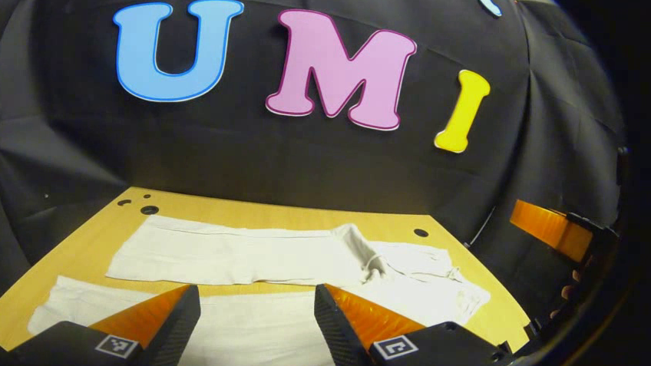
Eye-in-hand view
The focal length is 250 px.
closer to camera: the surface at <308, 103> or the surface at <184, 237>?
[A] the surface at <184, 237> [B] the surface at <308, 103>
A
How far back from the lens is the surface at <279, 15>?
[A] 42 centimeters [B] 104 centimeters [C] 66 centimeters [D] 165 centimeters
A
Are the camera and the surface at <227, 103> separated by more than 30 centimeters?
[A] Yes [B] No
A
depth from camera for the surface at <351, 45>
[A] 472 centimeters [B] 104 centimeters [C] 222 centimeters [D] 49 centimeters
D
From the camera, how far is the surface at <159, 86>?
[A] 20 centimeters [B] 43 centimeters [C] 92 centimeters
B
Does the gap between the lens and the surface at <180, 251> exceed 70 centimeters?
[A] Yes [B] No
B
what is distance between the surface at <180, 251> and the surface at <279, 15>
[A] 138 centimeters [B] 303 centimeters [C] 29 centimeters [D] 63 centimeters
D
